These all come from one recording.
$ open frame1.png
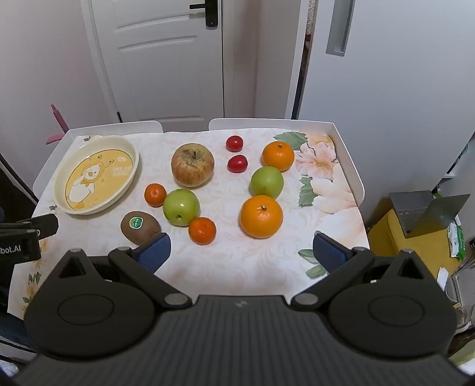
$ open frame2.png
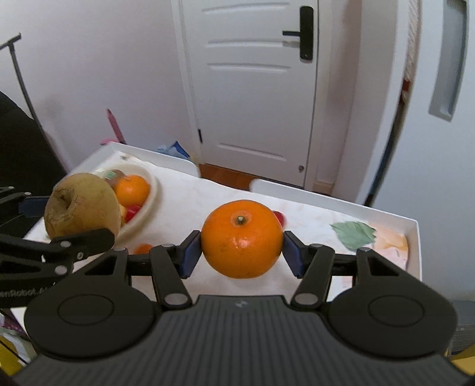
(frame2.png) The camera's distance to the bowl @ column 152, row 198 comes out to 33 cm.
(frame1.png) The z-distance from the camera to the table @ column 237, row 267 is 29 cm.
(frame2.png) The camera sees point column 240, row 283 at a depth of 25 cm.
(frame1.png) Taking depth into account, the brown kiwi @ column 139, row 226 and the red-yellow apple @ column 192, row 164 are 12 cm apart.
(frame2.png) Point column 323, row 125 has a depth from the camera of 110 cm.
